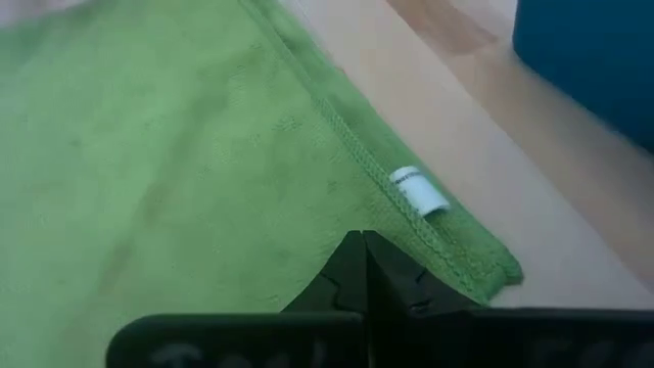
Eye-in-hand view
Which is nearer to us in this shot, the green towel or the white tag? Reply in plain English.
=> The white tag, it seems.
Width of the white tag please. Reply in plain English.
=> My estimate is 1.1 centimetres.
